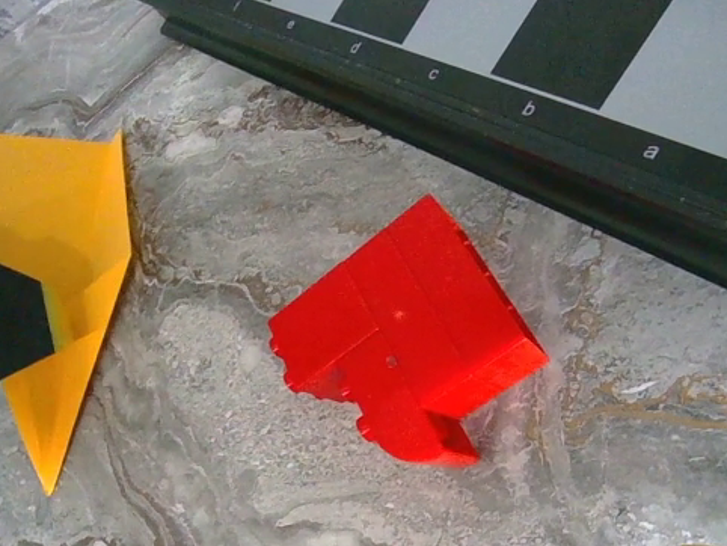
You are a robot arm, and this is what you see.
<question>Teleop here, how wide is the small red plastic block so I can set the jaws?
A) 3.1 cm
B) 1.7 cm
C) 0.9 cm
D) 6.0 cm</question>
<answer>D</answer>
